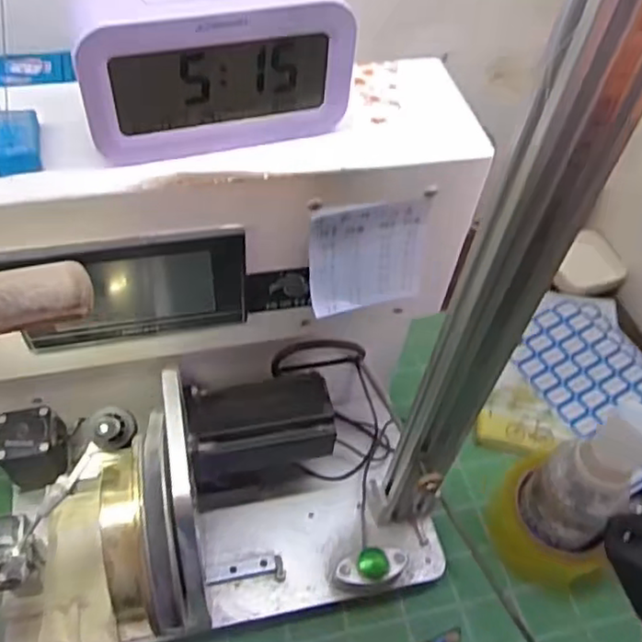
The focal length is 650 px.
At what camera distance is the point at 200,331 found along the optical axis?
0.436 metres

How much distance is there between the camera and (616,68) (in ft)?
0.735

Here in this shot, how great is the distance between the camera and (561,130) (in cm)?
24.2

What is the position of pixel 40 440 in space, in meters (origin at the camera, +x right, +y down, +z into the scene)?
(-0.215, 0.091, 0.495)

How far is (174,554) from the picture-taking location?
14.62 inches

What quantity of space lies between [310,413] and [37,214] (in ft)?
0.832

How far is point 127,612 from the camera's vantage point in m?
0.392

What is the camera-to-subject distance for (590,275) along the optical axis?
29.75 inches

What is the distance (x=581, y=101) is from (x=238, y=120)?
7.07 inches

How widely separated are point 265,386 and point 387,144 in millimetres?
221

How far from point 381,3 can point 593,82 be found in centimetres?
36.5

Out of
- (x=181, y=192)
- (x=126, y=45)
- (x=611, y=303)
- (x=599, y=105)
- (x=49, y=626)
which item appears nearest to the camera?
(x=599, y=105)

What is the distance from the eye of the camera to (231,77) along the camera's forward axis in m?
0.318

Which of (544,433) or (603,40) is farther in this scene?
(544,433)

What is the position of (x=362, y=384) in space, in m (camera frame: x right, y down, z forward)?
(0.038, 0.058, 0.601)

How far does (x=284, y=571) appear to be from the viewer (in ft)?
1.758

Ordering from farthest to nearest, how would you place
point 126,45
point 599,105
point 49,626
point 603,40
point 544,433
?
point 544,433 → point 49,626 → point 126,45 → point 599,105 → point 603,40

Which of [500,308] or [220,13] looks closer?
[220,13]

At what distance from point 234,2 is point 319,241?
0.465 feet

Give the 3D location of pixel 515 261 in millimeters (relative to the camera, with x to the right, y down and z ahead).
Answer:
(90, -28, 302)

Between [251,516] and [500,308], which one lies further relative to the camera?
[251,516]

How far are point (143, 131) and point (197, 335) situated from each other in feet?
0.506

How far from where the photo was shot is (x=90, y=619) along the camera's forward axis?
50.3 cm
